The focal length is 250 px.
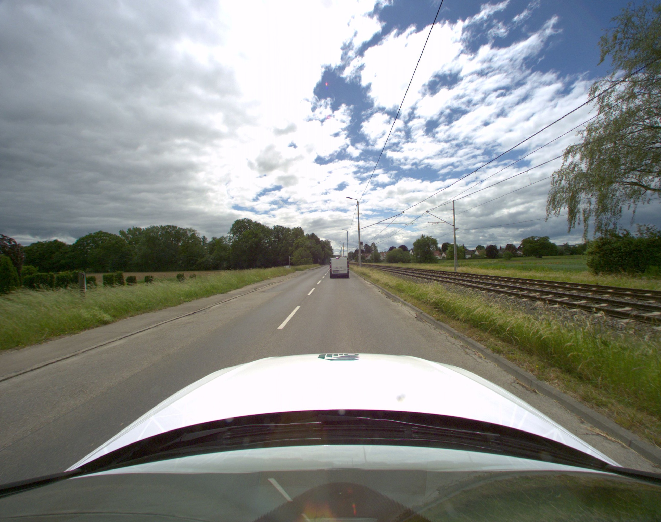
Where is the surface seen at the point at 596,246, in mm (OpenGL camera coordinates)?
(19977, 995, -18891)

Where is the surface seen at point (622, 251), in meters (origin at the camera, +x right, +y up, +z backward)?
(20.19, 0.58, -17.40)

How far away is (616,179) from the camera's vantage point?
57.6 ft

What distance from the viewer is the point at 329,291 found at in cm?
1308

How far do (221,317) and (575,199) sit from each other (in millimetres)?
24583

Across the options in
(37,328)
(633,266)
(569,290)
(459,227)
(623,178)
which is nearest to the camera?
(37,328)

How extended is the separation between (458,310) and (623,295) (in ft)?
27.8

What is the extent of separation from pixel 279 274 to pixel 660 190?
1220 inches

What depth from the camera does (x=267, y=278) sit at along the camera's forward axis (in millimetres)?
24489

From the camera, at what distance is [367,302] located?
9.31 metres

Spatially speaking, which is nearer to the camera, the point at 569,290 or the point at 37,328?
the point at 37,328

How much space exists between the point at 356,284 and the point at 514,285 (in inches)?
355

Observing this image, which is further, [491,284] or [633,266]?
[633,266]

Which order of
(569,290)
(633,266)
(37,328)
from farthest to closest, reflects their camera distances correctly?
(633,266) → (569,290) → (37,328)

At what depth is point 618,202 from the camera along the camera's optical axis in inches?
743

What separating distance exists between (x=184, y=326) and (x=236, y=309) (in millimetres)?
2192

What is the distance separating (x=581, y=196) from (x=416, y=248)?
51827mm

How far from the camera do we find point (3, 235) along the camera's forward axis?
1686 centimetres

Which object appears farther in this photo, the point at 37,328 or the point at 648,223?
the point at 648,223

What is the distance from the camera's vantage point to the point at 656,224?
16230mm

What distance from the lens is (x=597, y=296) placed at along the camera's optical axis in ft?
30.4

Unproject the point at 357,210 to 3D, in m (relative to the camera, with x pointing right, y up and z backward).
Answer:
(2.73, 5.80, -29.65)

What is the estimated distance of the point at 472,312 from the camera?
16.9ft
